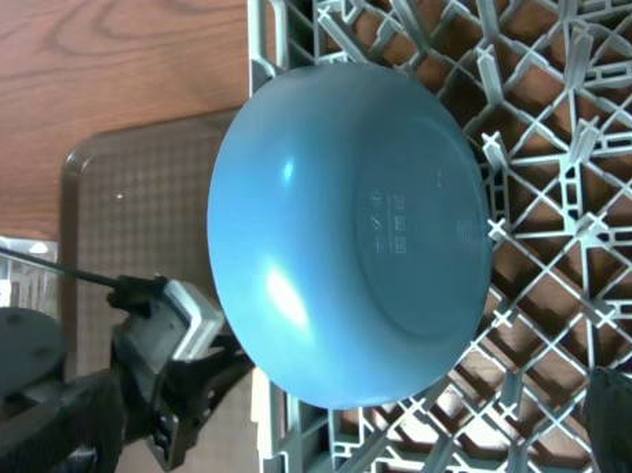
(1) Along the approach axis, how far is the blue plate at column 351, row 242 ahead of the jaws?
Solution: 10.4 cm
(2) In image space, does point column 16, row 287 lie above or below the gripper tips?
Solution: above
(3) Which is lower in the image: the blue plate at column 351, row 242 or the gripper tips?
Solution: the gripper tips
